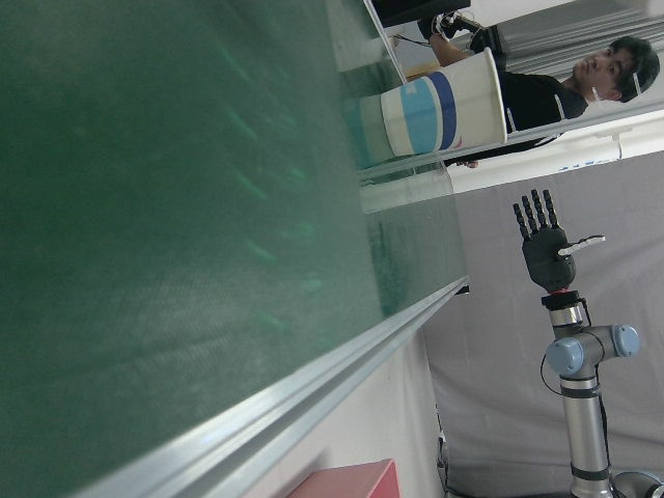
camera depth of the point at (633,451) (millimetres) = 1420
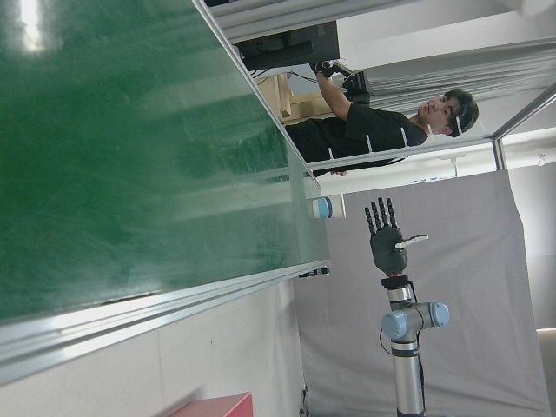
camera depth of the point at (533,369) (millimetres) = 1493
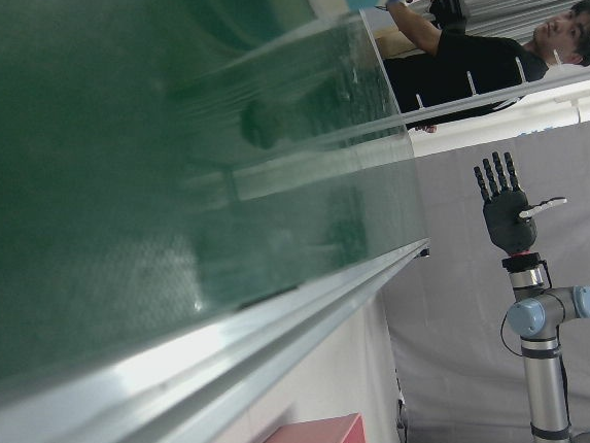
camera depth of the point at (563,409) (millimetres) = 1049
